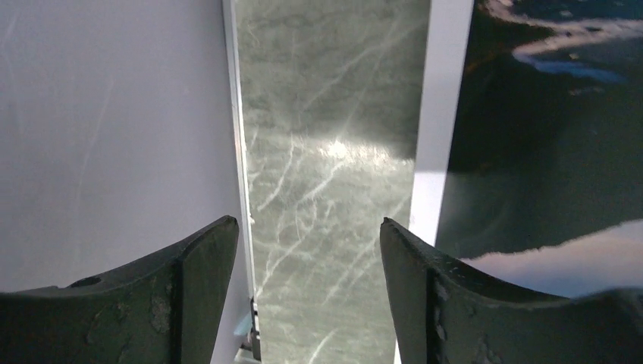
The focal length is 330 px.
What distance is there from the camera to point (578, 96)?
0.142 metres

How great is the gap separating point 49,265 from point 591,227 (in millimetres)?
241

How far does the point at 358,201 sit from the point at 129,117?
0.126 meters

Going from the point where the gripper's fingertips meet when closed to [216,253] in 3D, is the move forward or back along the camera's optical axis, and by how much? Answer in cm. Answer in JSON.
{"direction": "back", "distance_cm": 3.1}

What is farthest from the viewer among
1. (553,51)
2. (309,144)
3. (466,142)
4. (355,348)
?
(355,348)

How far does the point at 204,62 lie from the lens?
0.175 m

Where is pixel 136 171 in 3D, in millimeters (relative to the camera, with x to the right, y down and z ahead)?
(-82, -6, 144)

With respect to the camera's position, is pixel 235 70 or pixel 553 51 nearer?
pixel 553 51

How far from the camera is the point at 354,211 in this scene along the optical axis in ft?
0.666

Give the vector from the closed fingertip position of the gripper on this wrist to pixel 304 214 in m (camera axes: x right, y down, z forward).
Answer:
(-0.004, 0.003, 0.064)

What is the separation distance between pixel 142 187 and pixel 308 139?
88mm

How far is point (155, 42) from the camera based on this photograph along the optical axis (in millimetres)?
142

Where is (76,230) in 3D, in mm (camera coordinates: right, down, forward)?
(-90, 17, 119)

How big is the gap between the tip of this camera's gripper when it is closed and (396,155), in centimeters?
6.5

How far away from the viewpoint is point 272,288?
0.255 m

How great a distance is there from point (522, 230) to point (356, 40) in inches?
5.32

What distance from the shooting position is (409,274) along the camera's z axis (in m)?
0.099

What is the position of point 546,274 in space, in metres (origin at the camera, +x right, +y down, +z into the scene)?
(0.131, 0.052, 0.188)

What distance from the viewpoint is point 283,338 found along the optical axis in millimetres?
284

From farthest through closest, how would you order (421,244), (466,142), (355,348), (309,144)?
(355,348) > (309,144) > (466,142) > (421,244)

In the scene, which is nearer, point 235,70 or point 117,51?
point 117,51

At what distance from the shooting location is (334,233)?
0.215m

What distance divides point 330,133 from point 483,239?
107 mm

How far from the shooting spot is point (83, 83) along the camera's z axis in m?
0.113

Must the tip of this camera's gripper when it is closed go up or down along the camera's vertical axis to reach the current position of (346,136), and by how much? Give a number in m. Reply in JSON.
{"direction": "up", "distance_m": 0.044}

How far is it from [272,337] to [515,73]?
0.266 metres

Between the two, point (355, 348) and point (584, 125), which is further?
point (355, 348)
